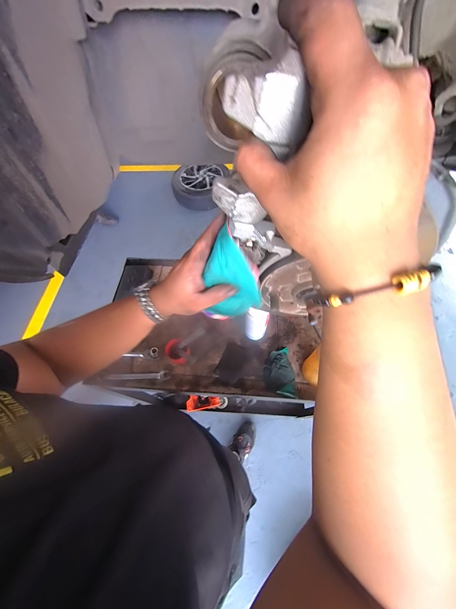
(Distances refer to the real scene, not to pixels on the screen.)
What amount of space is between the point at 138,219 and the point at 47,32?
216.3 cm

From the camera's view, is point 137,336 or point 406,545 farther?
point 137,336

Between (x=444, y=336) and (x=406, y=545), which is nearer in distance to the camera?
(x=406, y=545)

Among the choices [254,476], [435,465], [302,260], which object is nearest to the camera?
[435,465]

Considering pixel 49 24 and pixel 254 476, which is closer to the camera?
pixel 49 24

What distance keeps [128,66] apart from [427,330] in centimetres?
50.2

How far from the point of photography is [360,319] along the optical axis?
13.2 centimetres

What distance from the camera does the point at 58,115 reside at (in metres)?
0.313

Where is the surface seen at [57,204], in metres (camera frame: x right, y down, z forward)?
(-0.257, -0.149, 0.335)

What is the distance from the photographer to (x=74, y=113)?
0.321m

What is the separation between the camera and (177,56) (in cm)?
34.7

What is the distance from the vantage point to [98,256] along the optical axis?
192.9cm

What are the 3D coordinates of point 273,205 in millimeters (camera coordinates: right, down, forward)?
(27, -59, 137)

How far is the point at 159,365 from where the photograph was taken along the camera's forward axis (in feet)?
2.203

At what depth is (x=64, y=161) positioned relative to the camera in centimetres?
34.4

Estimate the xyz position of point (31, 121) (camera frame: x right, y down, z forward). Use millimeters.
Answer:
(-248, -229, 281)

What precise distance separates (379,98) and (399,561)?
0.241 meters

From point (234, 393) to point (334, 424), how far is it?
18.78 inches

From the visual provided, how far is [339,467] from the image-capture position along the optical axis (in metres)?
0.154

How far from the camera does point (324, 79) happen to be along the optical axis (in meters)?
0.103

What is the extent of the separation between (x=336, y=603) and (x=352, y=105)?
0.285m

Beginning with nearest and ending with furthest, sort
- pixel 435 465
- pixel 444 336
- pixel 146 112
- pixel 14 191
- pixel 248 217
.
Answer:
pixel 435 465, pixel 248 217, pixel 14 191, pixel 146 112, pixel 444 336

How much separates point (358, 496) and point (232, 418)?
128.2 centimetres
